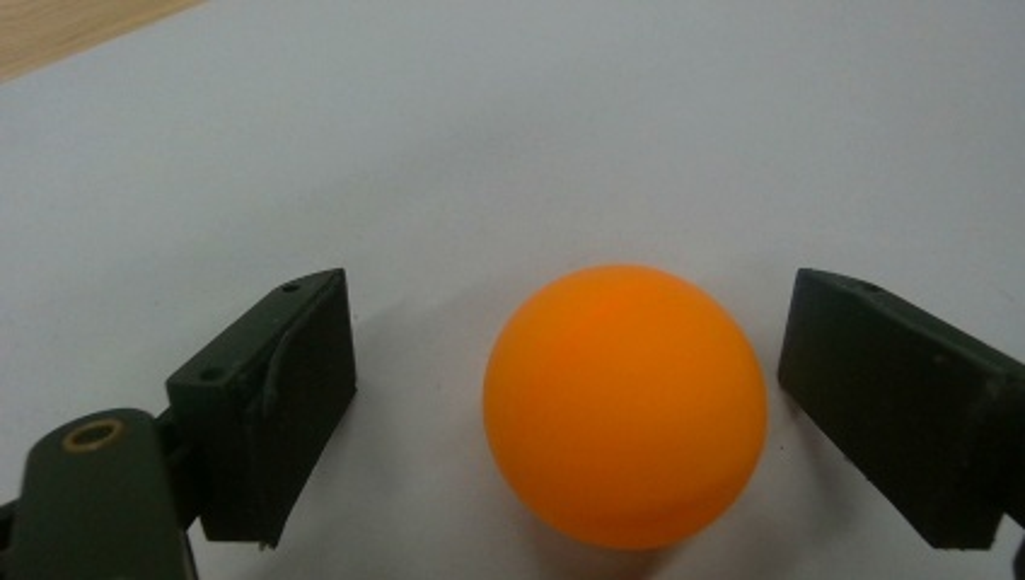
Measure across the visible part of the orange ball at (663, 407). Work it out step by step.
Physical span ≈ 4.0 cm
Edge pixels: (484, 407), (765, 407)
Span in pixels = 765 - 484 = 281 px
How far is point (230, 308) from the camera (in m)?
0.111
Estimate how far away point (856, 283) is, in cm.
7.9
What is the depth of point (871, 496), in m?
0.091
